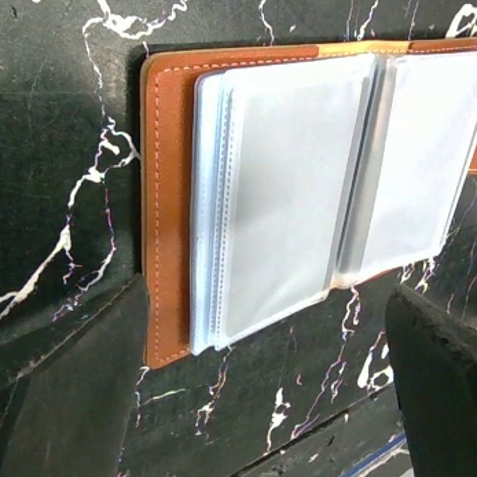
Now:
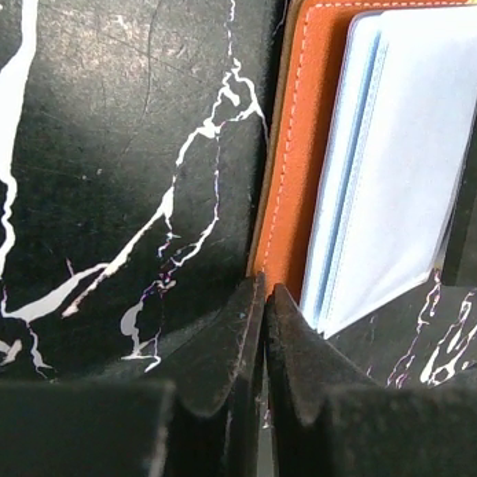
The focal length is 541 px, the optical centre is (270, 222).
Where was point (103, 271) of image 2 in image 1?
[13, 299]
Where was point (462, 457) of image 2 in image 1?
on the gripper
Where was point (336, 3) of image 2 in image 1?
[184, 67]
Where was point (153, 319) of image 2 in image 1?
hidden
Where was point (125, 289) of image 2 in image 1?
[36, 313]
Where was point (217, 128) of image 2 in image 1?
[102, 174]
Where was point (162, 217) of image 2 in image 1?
[62, 250]
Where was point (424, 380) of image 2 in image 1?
[362, 385]
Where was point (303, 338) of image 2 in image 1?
on the gripper
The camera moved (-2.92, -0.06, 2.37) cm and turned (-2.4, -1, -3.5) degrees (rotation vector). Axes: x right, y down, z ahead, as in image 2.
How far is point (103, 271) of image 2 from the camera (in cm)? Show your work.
In image 1: (13, 299)
Lens distortion: small
With the camera's turn undone = (13, 299) rotated by (2.4, 1, 3.5) degrees = (22, 260)
Shift in x = 22 - 103 = -81 px
Pixels from centre = 22 - 270 = -248 px
Depth = (focal length · move right - pixels from centre · move ahead) / shift = (541 · (-2.92) - (-248) · 2.37) / (-81) = (-1579.72 - (-587.76)) / (-81) = -991.96 / (-81) = 12.2 cm
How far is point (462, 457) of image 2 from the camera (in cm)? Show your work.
In image 1: it moves with the camera, so can't triangulate
Depth by eye ≈ 3.1 cm
